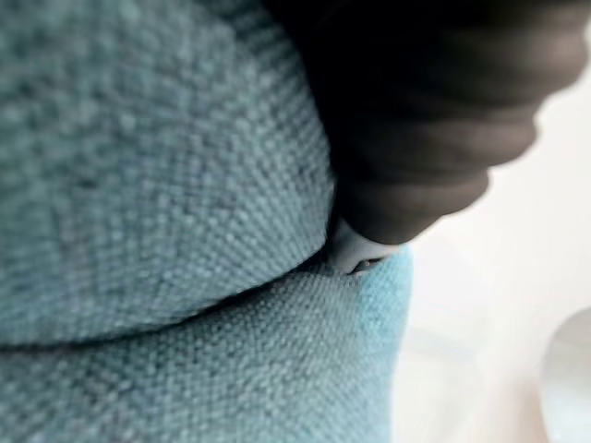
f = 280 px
For this image, determine the depth of the point at (185,297).
A. 63 mm
B. 40 mm
A.
What distance is the point at (64,309) from the camera at?
A. 104 mm
B. 51 mm
C. 12 mm
D. 25 mm
B.
At what distance from the camera does the point at (295,185) appear?
A. 64 mm
B. 41 mm
C. 156 mm
D. 100 mm
A.
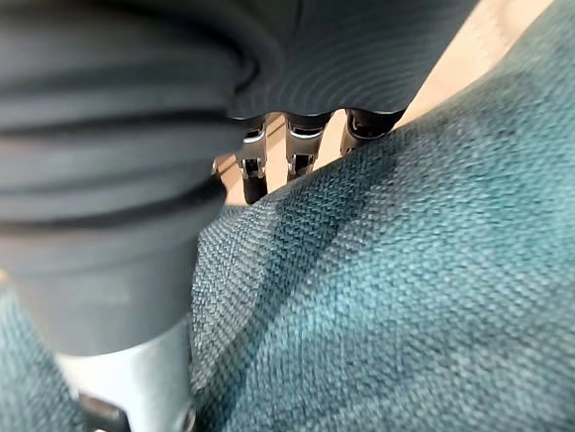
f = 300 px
For this image, determine the depth of the point at (332,206).
A. 187 mm
B. 113 mm
C. 308 mm
B.
What distance is the point at (408,82) from the camera at?
A. 158 mm
B. 43 mm
C. 304 mm
D. 82 mm
D.
At what distance from the camera does the point at (376,227) appear?
A. 104 mm
B. 59 mm
A.
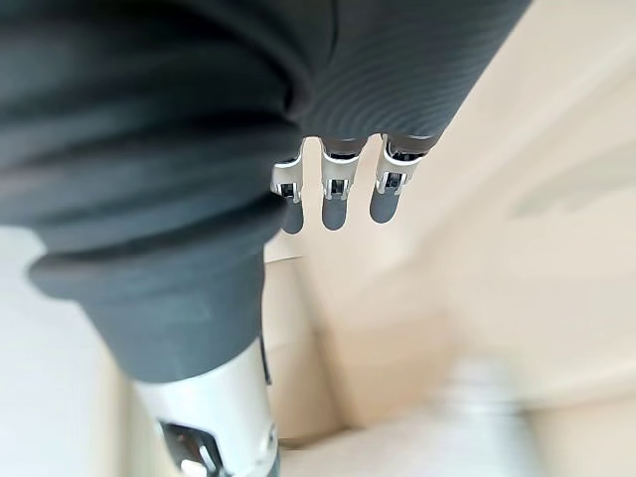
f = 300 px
For this image, determine the depth of the point at (471,63).
A. 115 mm
B. 68 mm
B.
What distance is the point at (235,425) from the camera at?
A. 29 mm
B. 78 mm
C. 48 mm
D. 18 mm
B.
At what distance from the camera does the point at (295,98) appear?
A. 41 mm
B. 136 mm
C. 91 mm
D. 61 mm
D.
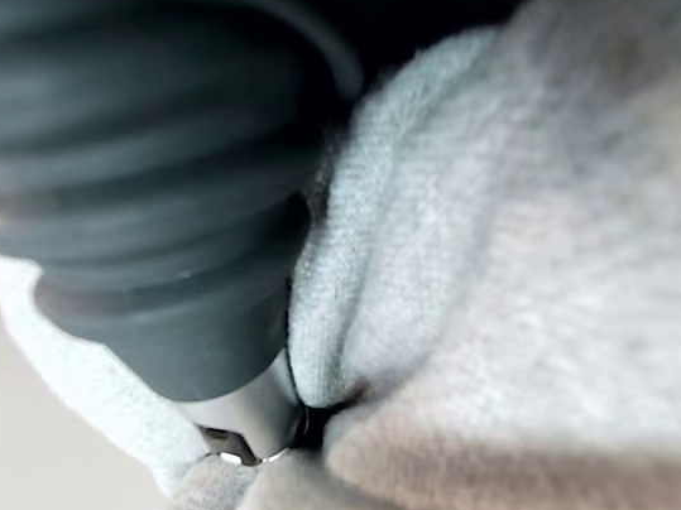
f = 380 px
For this image, determine the depth of the point at (228,361).
A. 38 mm
B. 57 mm
B.
What distance is the point at (149,29) from the camera at?
A. 72 mm
B. 24 mm
C. 35 mm
D. 50 mm
C.
At what distance from the camera does the point at (173,479) appear?
A. 197 mm
B. 837 mm
C. 96 mm
D. 406 mm
C.
